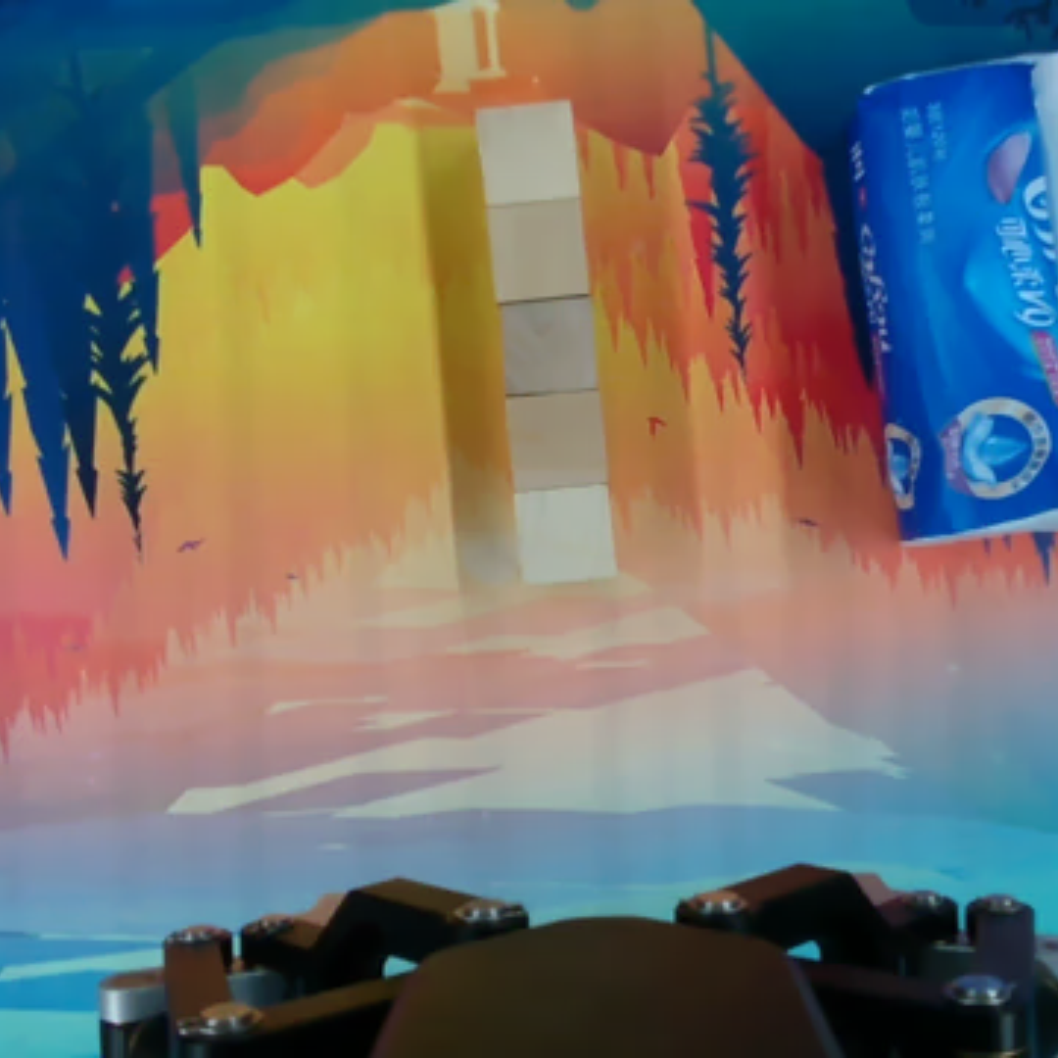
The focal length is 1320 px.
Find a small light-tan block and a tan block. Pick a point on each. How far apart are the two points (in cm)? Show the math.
Small light-tan block: at (524, 133), depth: about 40.9 cm
Tan block: at (536, 233), depth: about 40.9 cm
Offset across the image: about 3.1 cm
Depth offset = 40.9 - 40.9 = 0.0 cm
Straight-line distance = sqrt(offset across the image^2 + depth offset^2) = sqrt(3.1^2 + 0.0^2) = 3.1 cm
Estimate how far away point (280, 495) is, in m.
0.437
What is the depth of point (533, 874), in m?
0.441
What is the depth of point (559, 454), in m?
0.412
